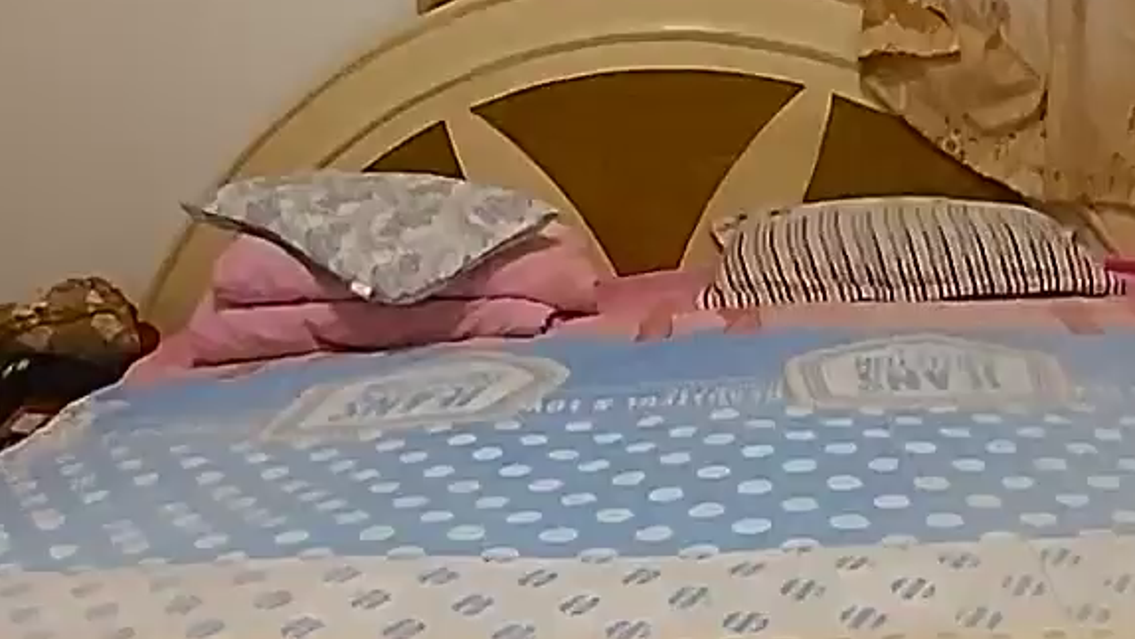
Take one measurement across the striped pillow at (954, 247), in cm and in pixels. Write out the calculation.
Actual size ≈ 56.8 cm
Endpoints: (716, 258), (1092, 242)
Size in the image = √((1092 − 716)² + (258 − 242)²) = 376 px
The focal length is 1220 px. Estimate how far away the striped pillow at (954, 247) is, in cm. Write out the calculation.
Distance from the camera = focal length × actual size ÷ size in the image = 1220 × 56.8 ÷ 376 = 184.3 cm
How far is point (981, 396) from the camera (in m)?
1.250
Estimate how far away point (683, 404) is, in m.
1.280
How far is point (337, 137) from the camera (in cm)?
200.0
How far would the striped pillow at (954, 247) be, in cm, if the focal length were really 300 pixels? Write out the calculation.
Distance from the camera = focal length × actual size ÷ size in the image = 300 × 56.8 ÷ 376 = 45.3 cm
